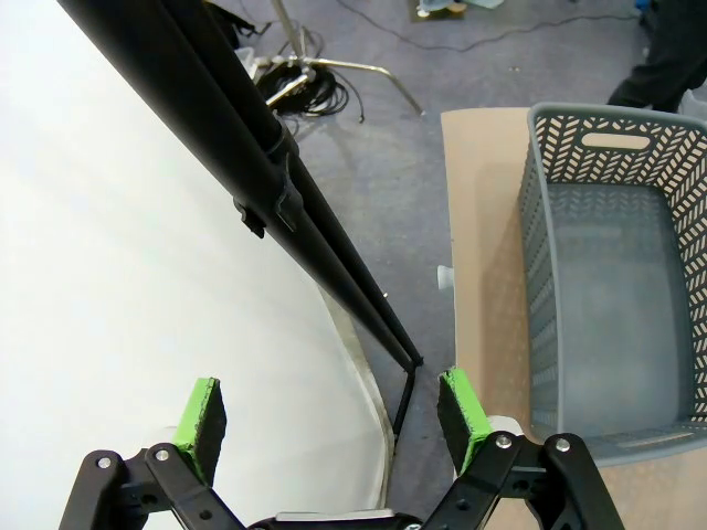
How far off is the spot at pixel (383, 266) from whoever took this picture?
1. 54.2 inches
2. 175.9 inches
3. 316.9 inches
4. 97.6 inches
1
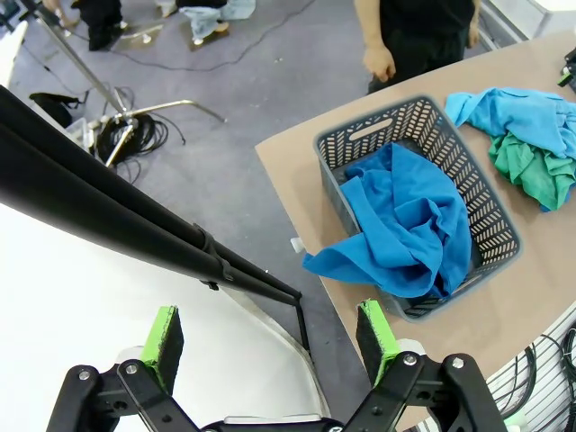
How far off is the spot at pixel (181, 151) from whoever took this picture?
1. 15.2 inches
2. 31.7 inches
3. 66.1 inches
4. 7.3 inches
3
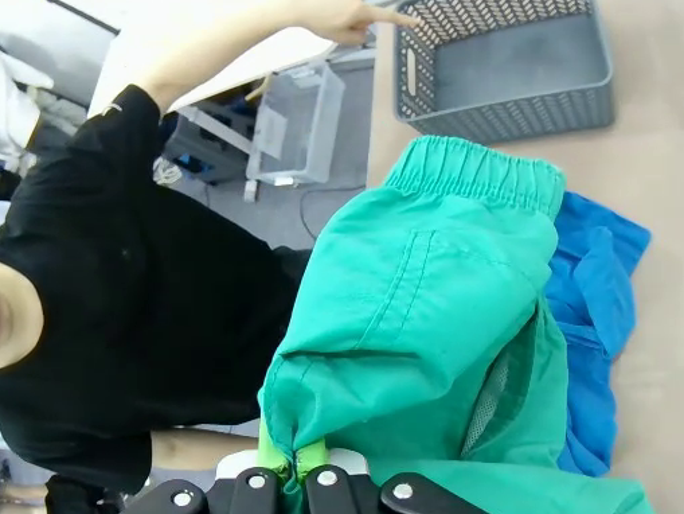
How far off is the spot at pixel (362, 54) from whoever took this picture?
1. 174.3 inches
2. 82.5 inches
2
